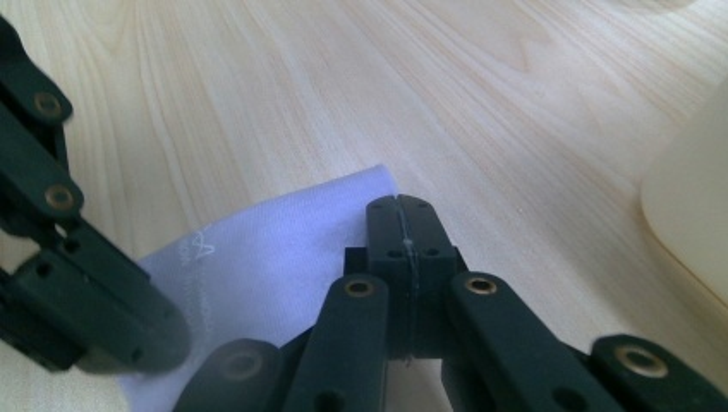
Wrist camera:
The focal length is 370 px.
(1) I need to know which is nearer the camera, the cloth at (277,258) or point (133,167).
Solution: the cloth at (277,258)
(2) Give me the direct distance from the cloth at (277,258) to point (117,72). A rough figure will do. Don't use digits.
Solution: seventeen centimetres
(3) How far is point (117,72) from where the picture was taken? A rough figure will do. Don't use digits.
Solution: twenty centimetres
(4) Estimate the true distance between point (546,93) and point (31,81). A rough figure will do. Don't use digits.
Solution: seventeen centimetres
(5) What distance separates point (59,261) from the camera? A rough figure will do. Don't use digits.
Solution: eight centimetres
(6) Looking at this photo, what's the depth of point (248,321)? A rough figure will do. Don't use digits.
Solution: nine centimetres
